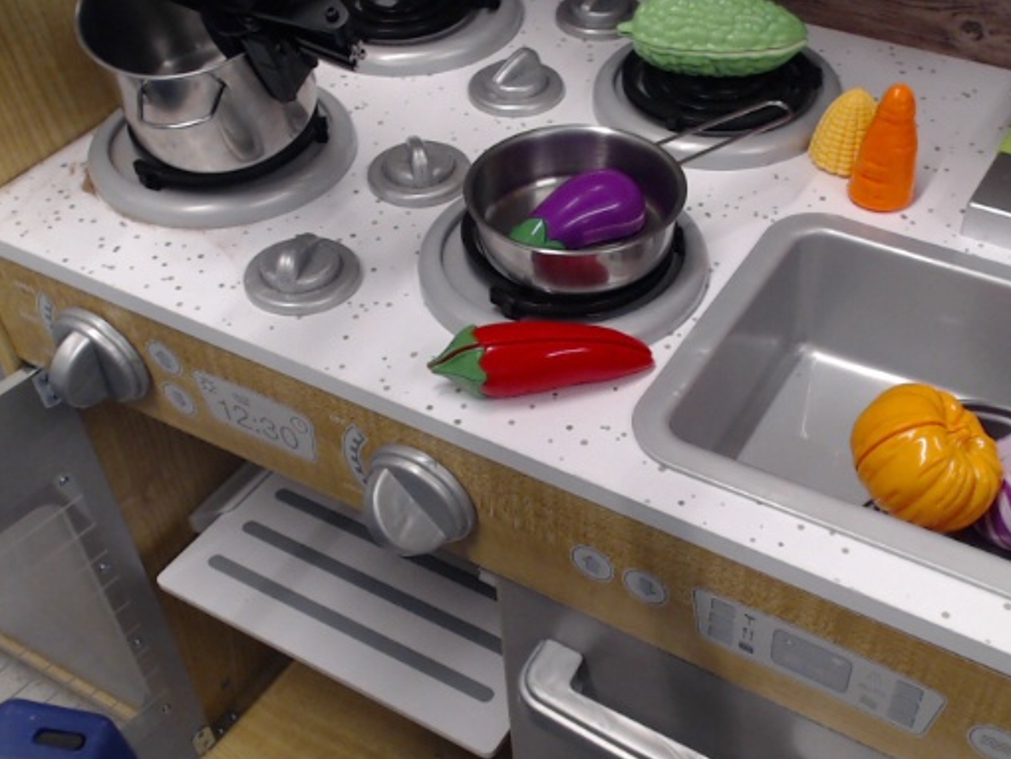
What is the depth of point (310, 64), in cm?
55.3
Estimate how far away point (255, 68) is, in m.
0.546
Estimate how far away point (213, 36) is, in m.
0.524
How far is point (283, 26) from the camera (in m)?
0.506
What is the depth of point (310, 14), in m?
0.490
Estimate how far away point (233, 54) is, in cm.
53.2
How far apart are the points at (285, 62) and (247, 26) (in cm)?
2.5
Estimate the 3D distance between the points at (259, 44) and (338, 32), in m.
0.039
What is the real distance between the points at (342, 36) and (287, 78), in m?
0.044
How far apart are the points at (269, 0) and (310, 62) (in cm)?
5.9
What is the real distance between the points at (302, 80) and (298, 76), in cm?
0.4
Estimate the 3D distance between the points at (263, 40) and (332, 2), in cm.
3.8
